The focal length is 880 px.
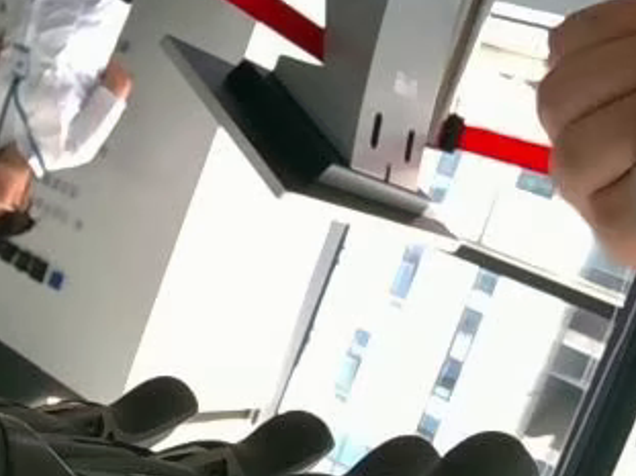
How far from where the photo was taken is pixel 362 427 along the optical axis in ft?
12.506

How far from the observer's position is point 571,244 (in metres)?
3.526

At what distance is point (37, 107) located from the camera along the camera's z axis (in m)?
2.507

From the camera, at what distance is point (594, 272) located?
3.490 meters

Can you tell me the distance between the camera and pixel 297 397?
3.957m

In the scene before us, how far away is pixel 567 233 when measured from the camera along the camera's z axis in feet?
11.605
